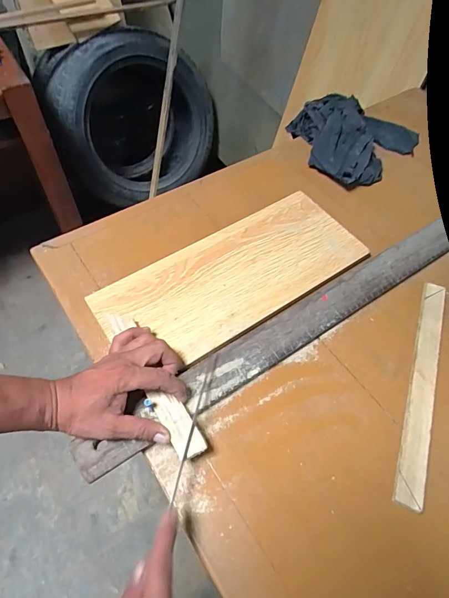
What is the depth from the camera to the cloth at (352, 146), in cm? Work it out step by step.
Opposite edges: (313, 99), (410, 155)
True span across the view ~ 20.6 cm
Span in pixels = sqrt((410 - 313)**2 + (155 - 99)**2) = 112 px
Focal length ~ 390 px
Depth = focal length * true span / span in pixels = 390 * 20.6 / 112 = 71.7 cm
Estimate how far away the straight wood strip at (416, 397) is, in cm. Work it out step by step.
Opposite edges: (433, 284), (407, 508)
True span across the view ~ 26.6 cm
Span in pixels = sqrt((433 - 407)**2 + (508 - 284)**2) = 226 px
Depth = focal length * true span / span in pixels = 390 * 26.6 / 226 = 45.9 cm
